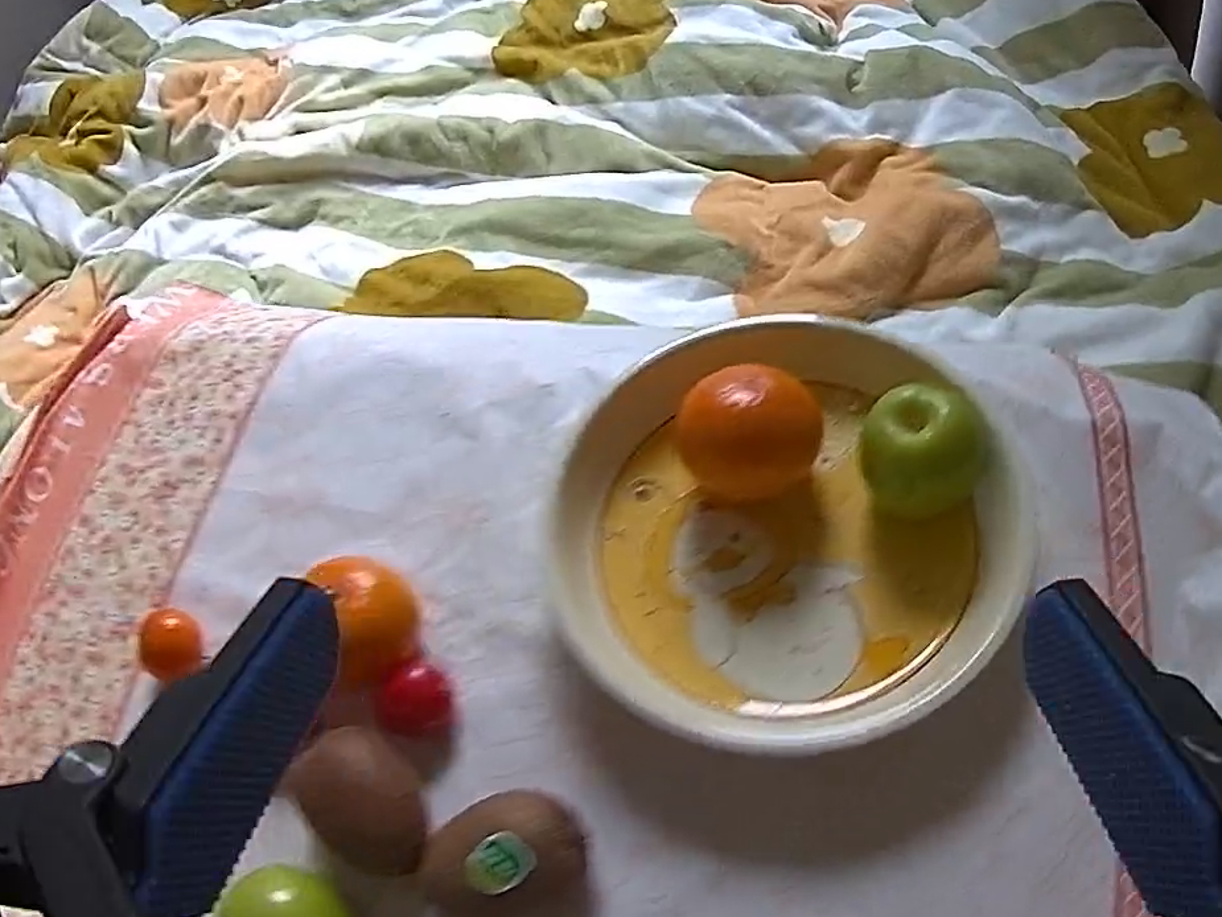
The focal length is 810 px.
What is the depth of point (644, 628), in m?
0.31
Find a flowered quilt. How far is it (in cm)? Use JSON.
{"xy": [943, 131], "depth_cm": 75.1}
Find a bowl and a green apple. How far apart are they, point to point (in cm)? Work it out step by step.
Bowl: pixel (826, 352), depth ~ 37.3 cm
Green apple: pixel (922, 435), depth ~ 30.2 cm
Offset in the image plane ~ 4.1 cm
Depth offset = 37.3 - 30.2 = 7.1 cm
Straight-line distance = sqrt(offset in the image plane**2 + depth offset**2) = sqrt(4.1**2 + 7.1**2) = 8.2 cm
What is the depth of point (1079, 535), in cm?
31.9
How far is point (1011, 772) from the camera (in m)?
0.26
